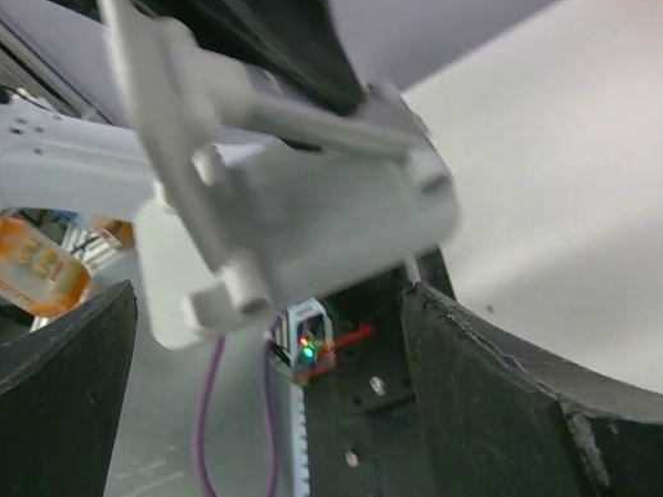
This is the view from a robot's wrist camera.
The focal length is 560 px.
From the lens, the spot at pixel (x=551, y=174) is about 44.8 cm away.
As the crow flies, the spot at pixel (x=460, y=70) to the spot at pixel (x=40, y=272) is 56.7 cm.
The distance between the lens and the spot at pixel (x=32, y=379) is 8.2 cm.
From where the picture was taken, the spot at pixel (x=40, y=272) is about 69.2 cm away.
Of the pair the spot at pixel (x=421, y=174) and the spot at pixel (x=62, y=438), the one farther out is the spot at pixel (x=421, y=174).
Looking through the camera, the spot at pixel (x=460, y=70) is about 59.2 cm away.
Measured in 3D, the distance from the spot at pixel (x=551, y=174) to the spot at pixel (x=421, y=174) is 31.8 cm.
